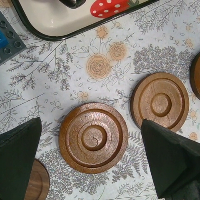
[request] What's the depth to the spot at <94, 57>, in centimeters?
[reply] 28 centimeters
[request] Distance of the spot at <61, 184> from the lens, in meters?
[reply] 0.27 meters
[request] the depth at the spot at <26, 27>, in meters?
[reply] 0.24 meters
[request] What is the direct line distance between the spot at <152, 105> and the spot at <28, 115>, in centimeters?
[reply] 20 centimeters
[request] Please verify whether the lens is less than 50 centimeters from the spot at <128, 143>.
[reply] Yes
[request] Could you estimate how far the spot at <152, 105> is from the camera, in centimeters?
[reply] 30 centimeters
